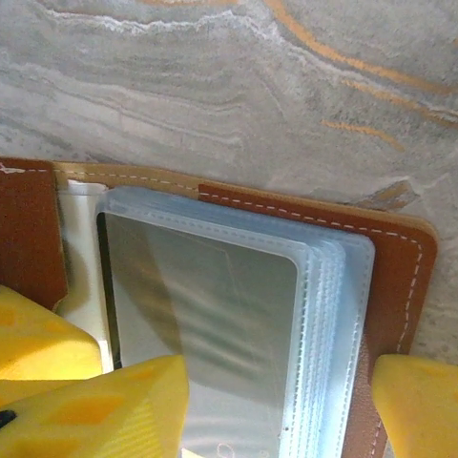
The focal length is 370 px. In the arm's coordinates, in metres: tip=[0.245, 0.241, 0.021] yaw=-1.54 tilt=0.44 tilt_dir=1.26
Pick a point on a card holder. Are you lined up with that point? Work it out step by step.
Card holder: pixel (259, 296)
Spot straight below the gripper: (286, 370)
Error right in the picture ≈ -0.003 m
Error up in the picture ≈ 0.022 m
Picture right, in the arm's axes = (cos(yaw), sin(yaw)) = (cos(-1.54), sin(-1.54)) = (0.031, -1.000)
Picture up, in the arm's axes = (-sin(yaw), cos(yaw)) = (1.000, 0.031)
Move = error right × picture right + error up × picture up = -0.003 × (0.031, -1.000) + 0.022 × (1.000, 0.031) = (0.022, 0.004) m
New position = tip + move = (0.245, 0.241) + (0.022, 0.004) = (0.267, 0.245) m
Distance to move = √(0.022² + 0.004²) = 0.022 m
Lined up (within 0.02 m)? 0.022 ≥ 0.02, so no
